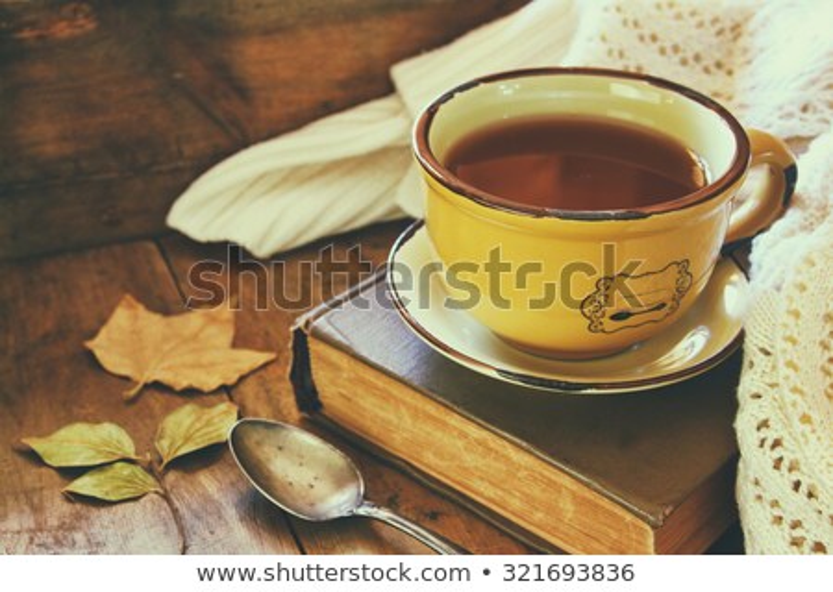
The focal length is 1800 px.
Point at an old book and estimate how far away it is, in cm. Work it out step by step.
Pixel: (524, 435)
Edges: (295, 361), (732, 502)
Size in pixels = √((732 − 295)² + (502 − 361)²) = 459 px
Actual size ≈ 15.9 cm
Distance from the camera = focal length × actual size ÷ size in pixels = 1800 × 15.9 ÷ 459 = 62.4 cm
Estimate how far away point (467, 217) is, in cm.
60.5
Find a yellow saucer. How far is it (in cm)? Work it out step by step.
Pixel: (554, 374)
Edges: (398, 311), (735, 348)
Size in pixels = √((735 − 398)² + (348 − 311)²) = 339 px
Actual size ≈ 12.0 cm
Distance from the camera = focal length × actual size ÷ size in pixels = 1800 × 12.0 ÷ 339 = 63.7 cm
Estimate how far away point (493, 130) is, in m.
0.652
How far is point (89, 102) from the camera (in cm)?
76.3
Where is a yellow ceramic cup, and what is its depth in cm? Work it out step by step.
Pixel: (591, 250)
Edges: (432, 239), (795, 180)
Size in pixels = √((795 − 432)² + (239 − 180)²) = 368 px
Actual size ≈ 12.5 cm
Distance from the camera = focal length × actual size ÷ size in pixels = 1800 × 12.5 ÷ 368 = 61.1 cm
